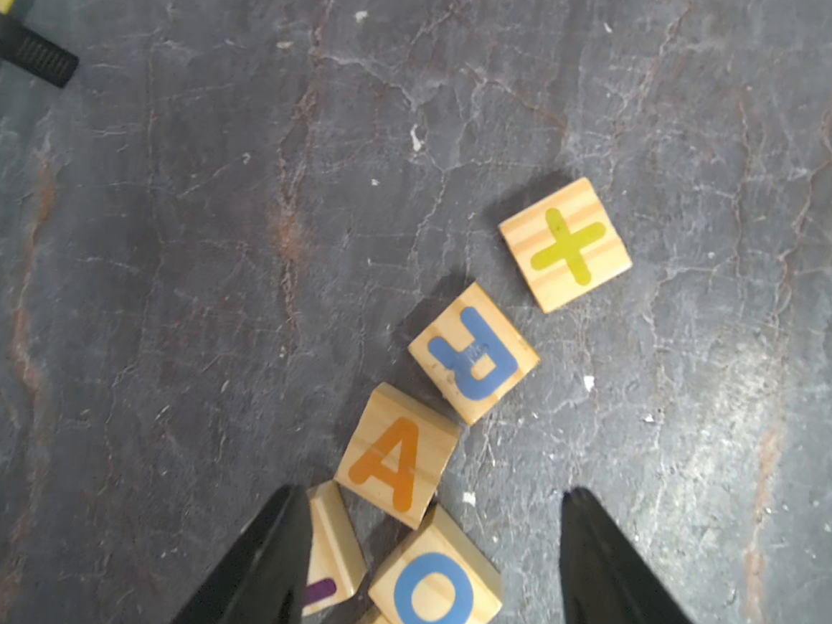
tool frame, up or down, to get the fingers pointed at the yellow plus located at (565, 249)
up
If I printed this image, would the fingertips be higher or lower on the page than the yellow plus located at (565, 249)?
lower
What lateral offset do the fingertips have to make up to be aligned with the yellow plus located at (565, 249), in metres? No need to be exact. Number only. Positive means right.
0.04
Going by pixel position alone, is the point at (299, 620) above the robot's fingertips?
no
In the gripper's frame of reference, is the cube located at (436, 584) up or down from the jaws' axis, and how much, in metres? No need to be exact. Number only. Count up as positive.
-0.06
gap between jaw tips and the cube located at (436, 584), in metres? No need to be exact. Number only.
0.07
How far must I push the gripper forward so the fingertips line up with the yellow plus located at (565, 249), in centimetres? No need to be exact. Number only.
7
